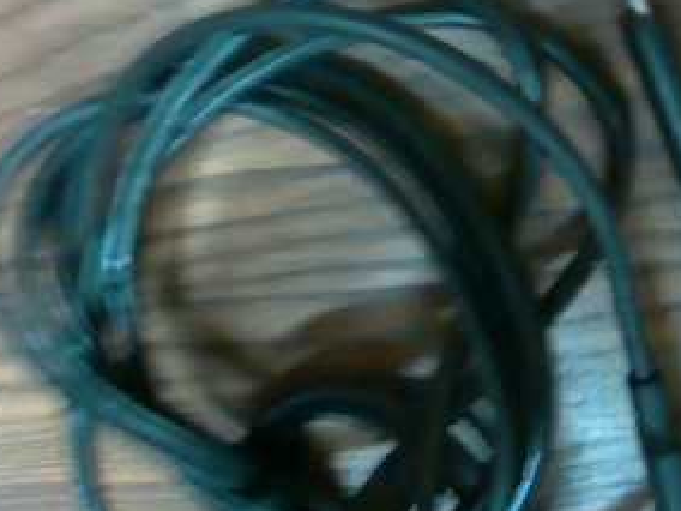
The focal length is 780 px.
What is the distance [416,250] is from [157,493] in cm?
9.4

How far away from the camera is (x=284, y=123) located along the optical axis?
0.142m

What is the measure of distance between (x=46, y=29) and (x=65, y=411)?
0.089 meters

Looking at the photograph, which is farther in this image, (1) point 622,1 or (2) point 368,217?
(2) point 368,217

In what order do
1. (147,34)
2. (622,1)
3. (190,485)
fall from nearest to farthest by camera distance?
(622,1)
(147,34)
(190,485)

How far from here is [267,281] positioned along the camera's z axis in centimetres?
16.0

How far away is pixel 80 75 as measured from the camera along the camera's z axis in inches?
6.02

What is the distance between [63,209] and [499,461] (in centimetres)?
10.1

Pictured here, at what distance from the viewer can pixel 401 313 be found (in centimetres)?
15.6

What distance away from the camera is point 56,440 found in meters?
0.192

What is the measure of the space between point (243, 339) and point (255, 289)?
0.042 feet

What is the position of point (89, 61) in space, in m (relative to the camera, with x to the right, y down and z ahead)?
(-0.048, -0.037, 0.151)

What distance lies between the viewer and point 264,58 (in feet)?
0.441

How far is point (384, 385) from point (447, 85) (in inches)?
2.43

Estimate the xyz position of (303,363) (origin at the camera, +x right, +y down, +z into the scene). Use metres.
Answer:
(-0.008, 0.023, 0.166)

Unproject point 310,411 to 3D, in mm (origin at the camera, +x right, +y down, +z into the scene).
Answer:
(-6, 34, 165)

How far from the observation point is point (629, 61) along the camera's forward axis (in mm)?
129

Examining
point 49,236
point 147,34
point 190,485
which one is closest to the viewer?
point 147,34

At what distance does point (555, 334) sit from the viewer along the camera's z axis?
0.149m

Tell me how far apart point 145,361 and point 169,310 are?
0.043 feet

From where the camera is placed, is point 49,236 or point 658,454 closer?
point 658,454

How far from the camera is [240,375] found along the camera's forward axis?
17.1 cm

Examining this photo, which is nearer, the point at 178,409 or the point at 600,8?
the point at 600,8
